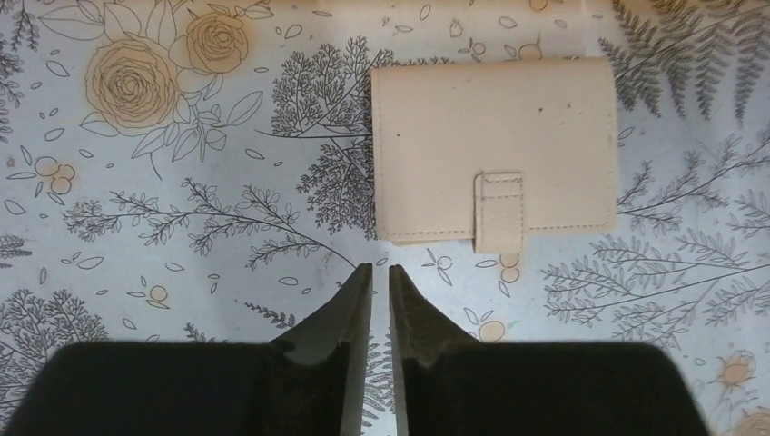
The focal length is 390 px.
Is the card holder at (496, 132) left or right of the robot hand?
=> right
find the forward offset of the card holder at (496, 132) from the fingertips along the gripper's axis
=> about 0.051 metres
